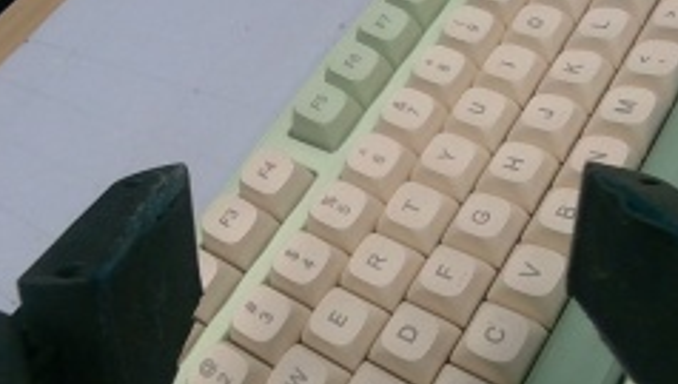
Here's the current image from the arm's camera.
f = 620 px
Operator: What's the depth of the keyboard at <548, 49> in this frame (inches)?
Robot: 7.6 in.
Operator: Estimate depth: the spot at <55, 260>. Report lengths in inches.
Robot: 3.1 in.
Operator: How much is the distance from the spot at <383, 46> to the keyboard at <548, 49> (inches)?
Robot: 2.1 in.
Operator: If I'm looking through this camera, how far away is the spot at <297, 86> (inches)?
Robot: 10.6 in.
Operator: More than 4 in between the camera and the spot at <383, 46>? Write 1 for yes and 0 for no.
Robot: 1
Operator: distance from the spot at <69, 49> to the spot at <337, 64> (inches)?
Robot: 8.3 in.
